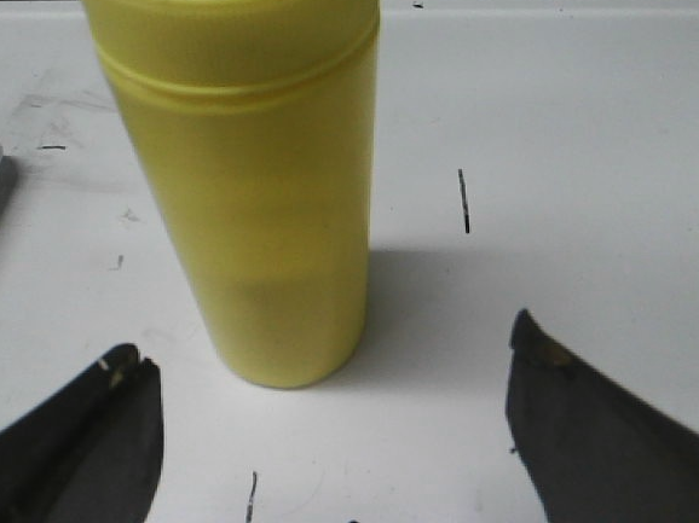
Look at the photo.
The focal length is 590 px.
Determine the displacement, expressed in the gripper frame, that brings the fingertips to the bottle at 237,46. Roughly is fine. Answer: Move 2 centimeters left, 6 centimeters up and 2 centimeters forward.
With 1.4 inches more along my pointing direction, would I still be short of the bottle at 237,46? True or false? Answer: False
